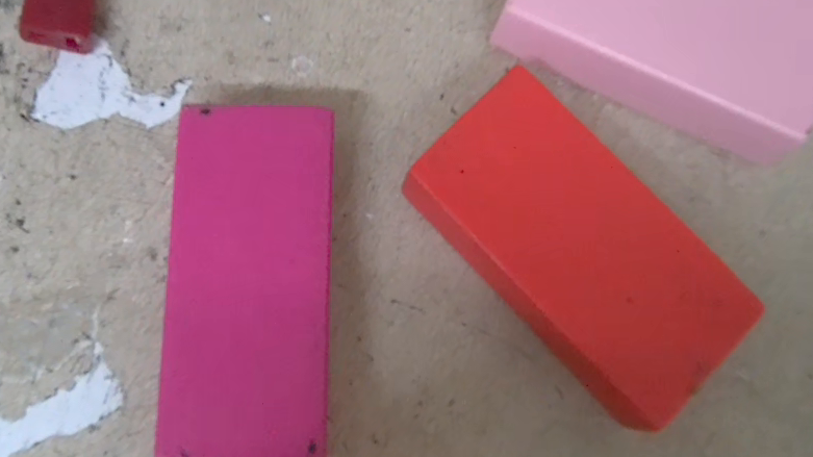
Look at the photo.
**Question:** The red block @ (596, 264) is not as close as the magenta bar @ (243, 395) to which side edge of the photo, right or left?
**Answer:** left

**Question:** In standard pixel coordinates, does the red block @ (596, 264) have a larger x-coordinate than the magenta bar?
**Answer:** yes

